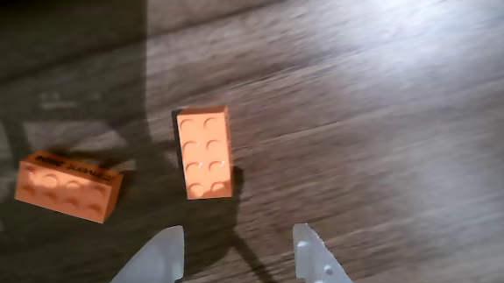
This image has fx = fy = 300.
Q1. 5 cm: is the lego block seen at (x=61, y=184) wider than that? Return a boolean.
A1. False

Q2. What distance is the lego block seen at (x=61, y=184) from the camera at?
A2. It's about 12.3 cm away.

